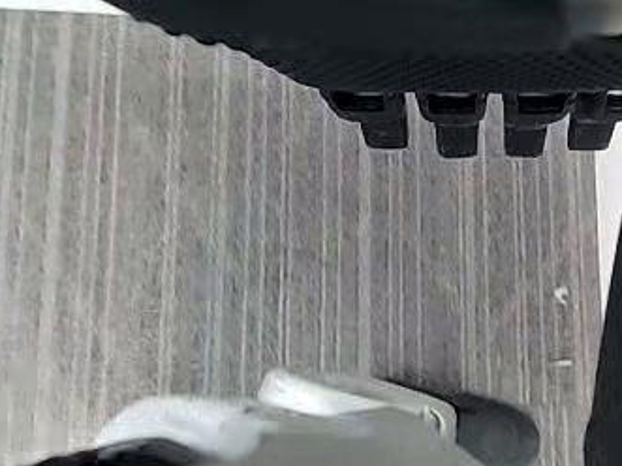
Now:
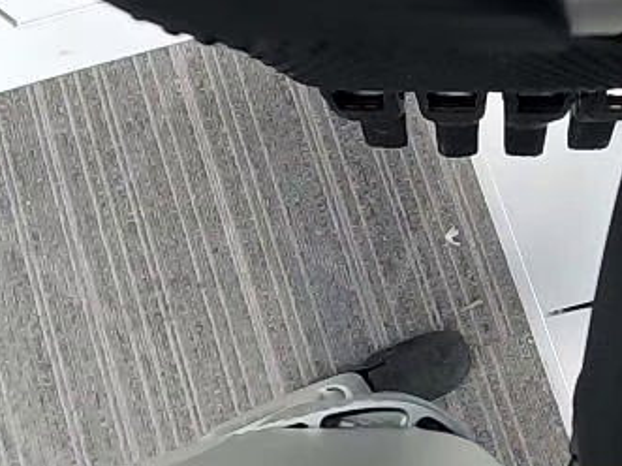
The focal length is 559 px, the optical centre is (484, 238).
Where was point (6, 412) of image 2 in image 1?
[103, 325]
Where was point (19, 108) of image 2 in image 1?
hidden
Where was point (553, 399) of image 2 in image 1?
out of view
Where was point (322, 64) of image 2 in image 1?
on the gripper
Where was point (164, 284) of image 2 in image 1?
[291, 252]
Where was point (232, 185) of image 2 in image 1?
[381, 179]
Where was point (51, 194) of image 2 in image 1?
[211, 132]
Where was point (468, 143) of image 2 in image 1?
on the gripper
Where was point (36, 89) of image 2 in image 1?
hidden
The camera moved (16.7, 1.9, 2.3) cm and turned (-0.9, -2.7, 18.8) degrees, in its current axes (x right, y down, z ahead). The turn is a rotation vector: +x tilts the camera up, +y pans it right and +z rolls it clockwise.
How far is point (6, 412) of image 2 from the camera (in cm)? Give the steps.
In image 1: (103, 325)
Lens distortion: small
Without the rotation = (103, 325) rotated by (0.9, 2.7, -18.8) degrees = (186, 424)
Parallax in x = 186 - 6 = 180 px
Pixels from centre = 186 - 484 = -298 px
Depth = (focal length * move right - pixels from centre * move ahead) / parallax = (559 * 16.7 - (-298) * 2.3) / 180 = (9335.3 - (-685.4)) / 180 = 10020.7 / 180 = 55.7 cm
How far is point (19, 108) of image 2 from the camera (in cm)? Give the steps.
In image 1: hidden, so can't triangulate
Depth ≈ 59.4 cm
